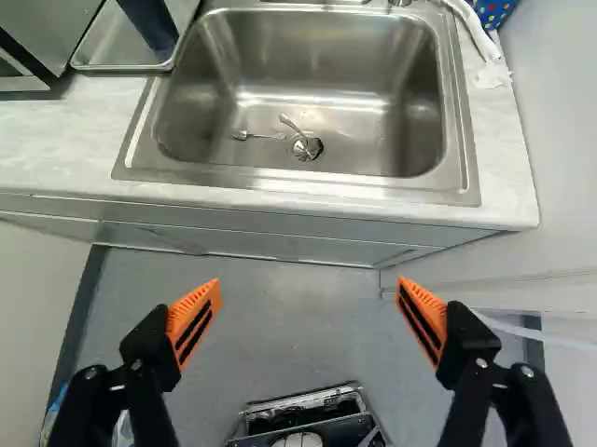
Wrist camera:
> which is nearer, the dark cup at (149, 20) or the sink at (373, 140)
the dark cup
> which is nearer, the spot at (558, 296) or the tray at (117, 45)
the spot at (558, 296)
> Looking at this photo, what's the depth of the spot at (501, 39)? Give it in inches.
~17.3 in
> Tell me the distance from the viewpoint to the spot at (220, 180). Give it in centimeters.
~37.4 cm
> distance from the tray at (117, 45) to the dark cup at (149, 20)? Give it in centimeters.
~14.2 cm
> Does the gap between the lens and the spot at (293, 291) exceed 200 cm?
no
